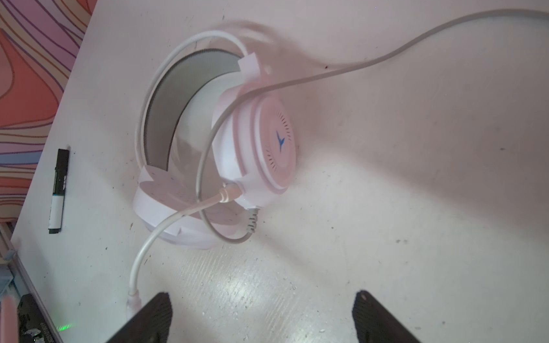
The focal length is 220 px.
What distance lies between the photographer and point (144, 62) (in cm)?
34.5

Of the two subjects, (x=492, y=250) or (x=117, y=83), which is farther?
(x=117, y=83)

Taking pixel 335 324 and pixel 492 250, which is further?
pixel 335 324

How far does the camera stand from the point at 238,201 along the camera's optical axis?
0.540 feet

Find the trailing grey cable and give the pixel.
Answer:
(401, 49)

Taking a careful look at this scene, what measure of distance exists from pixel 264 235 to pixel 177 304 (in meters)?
0.146

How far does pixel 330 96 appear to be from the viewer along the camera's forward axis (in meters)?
0.228

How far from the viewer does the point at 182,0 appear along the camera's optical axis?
0.330 m

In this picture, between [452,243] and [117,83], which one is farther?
[117,83]

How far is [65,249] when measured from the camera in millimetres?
363

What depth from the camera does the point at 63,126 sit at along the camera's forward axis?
1.364 feet

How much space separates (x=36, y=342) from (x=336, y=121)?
56.9 centimetres

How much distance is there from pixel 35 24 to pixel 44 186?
0.300 meters

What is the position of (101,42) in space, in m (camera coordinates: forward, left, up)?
(0.401, 0.327, 0.228)

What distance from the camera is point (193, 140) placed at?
0.287m

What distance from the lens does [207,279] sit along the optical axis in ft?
0.822

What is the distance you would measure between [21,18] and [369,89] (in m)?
0.627

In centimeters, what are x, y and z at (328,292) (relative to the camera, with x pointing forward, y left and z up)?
(20.3, -4.9, -10.6)
